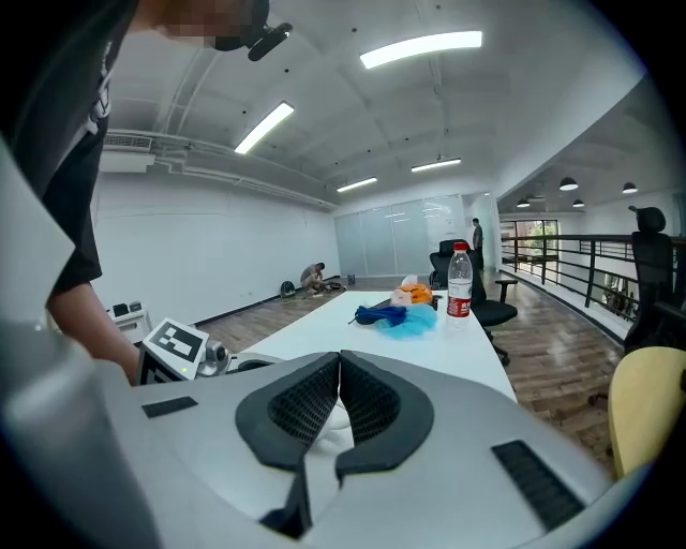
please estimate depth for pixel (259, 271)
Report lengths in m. 3.680 m
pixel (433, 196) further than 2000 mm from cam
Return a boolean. True
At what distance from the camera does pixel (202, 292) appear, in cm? 255.1 cm
